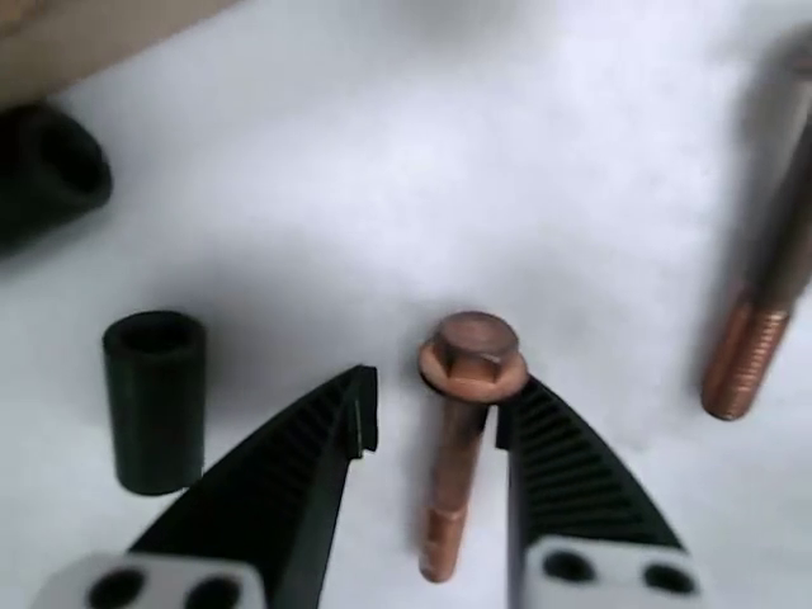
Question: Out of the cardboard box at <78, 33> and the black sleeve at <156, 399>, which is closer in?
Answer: cardboard box

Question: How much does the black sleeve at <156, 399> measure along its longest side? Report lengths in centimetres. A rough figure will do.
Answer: 4

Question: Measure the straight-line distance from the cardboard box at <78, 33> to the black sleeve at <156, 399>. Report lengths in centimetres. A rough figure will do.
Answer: 6

